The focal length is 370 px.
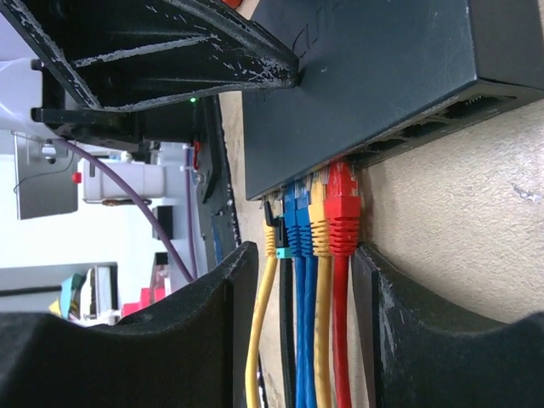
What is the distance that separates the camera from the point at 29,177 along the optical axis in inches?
49.17

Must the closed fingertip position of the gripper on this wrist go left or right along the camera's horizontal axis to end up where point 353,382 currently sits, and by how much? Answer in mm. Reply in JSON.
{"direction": "right", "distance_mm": 23}

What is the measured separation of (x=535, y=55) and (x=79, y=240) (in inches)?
110.24

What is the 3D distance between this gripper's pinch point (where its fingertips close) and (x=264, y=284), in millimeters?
57

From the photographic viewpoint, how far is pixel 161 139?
412 mm

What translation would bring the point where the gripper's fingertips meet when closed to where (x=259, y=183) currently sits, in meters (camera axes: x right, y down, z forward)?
(-0.019, -0.039, 0.045)

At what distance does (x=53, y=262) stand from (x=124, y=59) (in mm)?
2745

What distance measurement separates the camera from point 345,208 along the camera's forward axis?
0.139m

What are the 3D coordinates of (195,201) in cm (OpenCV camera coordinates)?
(-10.1, -0.4, 51.0)

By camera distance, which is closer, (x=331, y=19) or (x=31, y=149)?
(x=331, y=19)

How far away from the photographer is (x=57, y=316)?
0.037 meters

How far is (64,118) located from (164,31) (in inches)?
10.27

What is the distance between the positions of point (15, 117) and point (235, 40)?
0.991 feet

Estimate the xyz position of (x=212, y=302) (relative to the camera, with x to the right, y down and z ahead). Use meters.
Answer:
(-0.013, 0.023, 0.086)

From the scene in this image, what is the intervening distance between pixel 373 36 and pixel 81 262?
278.9cm

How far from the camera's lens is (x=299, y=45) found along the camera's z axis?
147 mm

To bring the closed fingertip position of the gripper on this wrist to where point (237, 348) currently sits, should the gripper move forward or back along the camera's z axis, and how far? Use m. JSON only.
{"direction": "back", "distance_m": 0.044}

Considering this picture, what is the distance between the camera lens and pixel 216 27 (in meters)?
0.130

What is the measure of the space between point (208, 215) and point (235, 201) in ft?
0.291

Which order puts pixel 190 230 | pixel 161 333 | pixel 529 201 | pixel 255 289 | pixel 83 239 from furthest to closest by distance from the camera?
1. pixel 83 239
2. pixel 190 230
3. pixel 255 289
4. pixel 529 201
5. pixel 161 333

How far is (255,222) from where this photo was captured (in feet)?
0.938

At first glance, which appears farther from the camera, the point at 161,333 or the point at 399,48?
the point at 399,48

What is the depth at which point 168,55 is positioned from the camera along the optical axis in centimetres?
14.5

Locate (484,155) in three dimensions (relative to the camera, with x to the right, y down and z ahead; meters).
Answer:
(0.058, -0.013, 0.095)

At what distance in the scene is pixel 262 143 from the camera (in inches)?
7.35

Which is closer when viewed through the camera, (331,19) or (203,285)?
(203,285)

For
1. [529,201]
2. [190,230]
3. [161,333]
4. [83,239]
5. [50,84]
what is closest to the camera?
[161,333]
